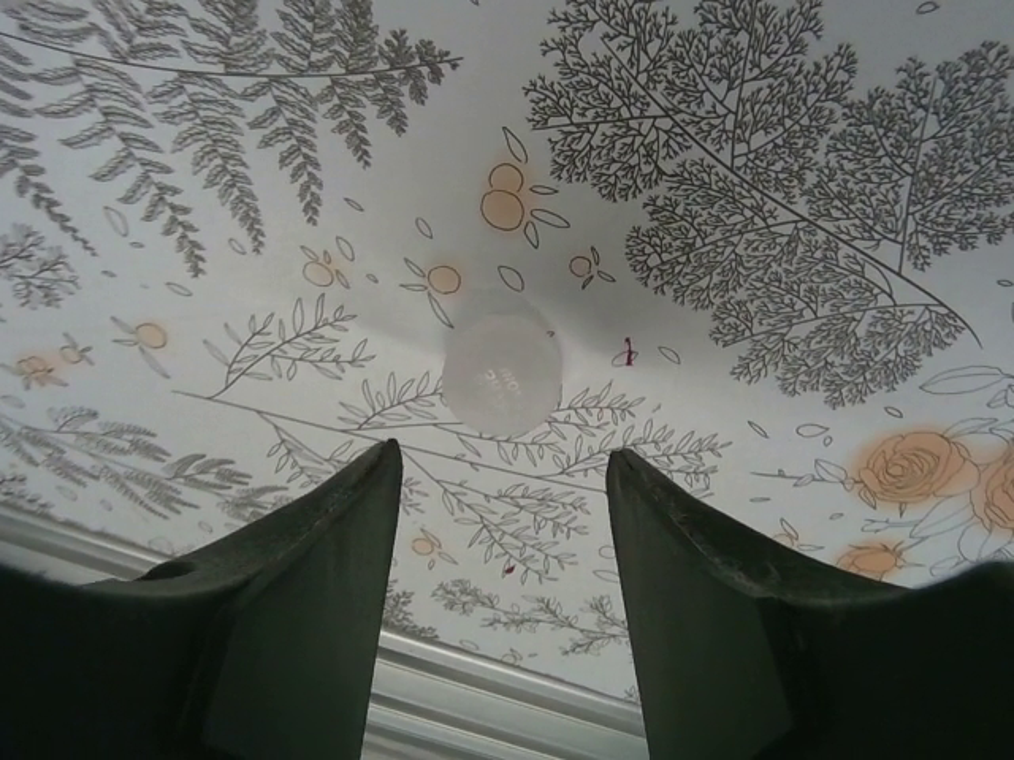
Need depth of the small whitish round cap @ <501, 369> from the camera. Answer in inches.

Approx. 6.9 in.

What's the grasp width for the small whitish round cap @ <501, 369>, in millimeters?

Approx. 33 mm.

